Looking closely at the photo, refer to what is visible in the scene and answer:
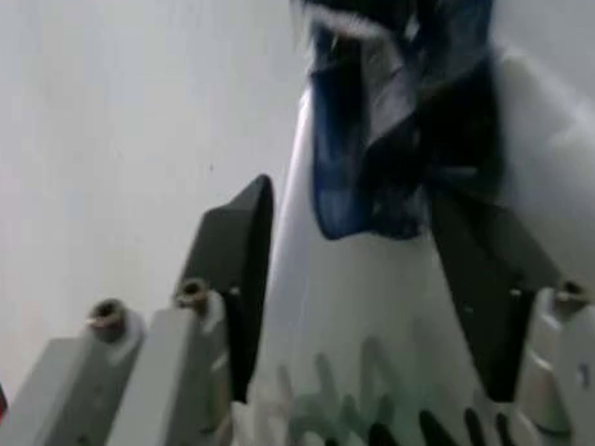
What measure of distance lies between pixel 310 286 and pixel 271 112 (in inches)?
2.66

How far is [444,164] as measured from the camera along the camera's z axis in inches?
4.63

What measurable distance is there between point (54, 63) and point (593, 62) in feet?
1.096

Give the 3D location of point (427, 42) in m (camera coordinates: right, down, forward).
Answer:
(0.034, -0.036, 0.108)

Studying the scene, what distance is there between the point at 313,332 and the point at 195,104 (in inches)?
4.66

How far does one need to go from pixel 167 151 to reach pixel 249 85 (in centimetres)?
7.9

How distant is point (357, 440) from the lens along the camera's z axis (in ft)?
0.546

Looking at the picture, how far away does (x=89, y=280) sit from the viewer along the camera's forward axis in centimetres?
37.2

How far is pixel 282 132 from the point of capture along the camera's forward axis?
0.193 metres

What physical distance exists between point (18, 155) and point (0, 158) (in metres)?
0.051

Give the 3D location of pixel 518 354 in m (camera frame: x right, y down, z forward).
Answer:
(0.047, 0.021, 0.088)

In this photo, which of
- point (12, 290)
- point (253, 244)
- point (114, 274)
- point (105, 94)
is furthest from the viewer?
point (12, 290)

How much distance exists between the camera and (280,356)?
17.5 centimetres

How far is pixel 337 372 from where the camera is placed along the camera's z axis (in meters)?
0.164

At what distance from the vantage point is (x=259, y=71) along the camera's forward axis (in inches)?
7.60

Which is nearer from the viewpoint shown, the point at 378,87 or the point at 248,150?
the point at 378,87

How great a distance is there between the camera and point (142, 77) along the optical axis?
24.8cm

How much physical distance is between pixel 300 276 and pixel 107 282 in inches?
9.71

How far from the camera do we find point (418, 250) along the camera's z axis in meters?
0.139

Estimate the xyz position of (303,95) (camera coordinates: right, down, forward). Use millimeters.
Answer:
(2, -42, 180)

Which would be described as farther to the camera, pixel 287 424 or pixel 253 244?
pixel 287 424

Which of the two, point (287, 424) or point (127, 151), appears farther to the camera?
point (127, 151)

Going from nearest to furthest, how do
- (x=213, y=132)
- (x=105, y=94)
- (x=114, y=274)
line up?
(x=213, y=132) → (x=105, y=94) → (x=114, y=274)
